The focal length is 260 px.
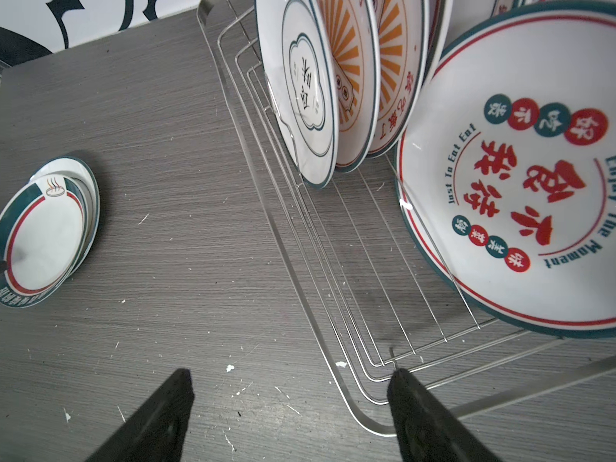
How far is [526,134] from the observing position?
17.9 cm

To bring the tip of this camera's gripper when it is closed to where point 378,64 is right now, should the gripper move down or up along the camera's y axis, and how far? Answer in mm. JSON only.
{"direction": "up", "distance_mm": 147}

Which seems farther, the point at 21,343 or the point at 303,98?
the point at 21,343

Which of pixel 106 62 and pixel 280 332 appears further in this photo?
pixel 106 62

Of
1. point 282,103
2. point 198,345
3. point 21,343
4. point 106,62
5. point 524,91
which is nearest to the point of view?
point 524,91

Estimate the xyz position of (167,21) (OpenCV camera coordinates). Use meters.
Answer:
(-0.242, -0.335, 0.431)

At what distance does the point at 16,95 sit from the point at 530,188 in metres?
0.86

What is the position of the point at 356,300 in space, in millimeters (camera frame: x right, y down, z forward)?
(52, 73, 289)

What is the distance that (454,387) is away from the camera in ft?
0.84

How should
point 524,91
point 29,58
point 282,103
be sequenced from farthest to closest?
1. point 29,58
2. point 282,103
3. point 524,91

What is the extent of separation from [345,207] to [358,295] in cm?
9.5

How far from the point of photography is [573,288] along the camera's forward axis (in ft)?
0.58

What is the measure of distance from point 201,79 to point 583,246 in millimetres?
464

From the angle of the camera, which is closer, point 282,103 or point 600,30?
point 600,30

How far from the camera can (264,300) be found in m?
0.31

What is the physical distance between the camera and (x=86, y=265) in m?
0.39

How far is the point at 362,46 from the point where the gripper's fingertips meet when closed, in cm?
18.5

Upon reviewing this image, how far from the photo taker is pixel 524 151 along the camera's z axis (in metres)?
0.18

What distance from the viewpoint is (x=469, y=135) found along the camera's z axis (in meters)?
0.21

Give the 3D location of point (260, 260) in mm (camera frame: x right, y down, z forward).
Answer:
(-62, 35, 324)

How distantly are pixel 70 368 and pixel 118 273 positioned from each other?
0.15 metres

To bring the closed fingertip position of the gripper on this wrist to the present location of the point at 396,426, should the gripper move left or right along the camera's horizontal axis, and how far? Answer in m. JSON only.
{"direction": "right", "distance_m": 0.038}

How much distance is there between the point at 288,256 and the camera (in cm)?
31.3

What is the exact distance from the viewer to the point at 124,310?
1.181 feet

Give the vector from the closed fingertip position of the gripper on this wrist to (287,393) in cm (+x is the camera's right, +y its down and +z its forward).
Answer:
(-1.7, 12.1, 19.7)

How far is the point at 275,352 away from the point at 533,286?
0.25 metres

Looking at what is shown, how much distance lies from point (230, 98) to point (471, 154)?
314 mm
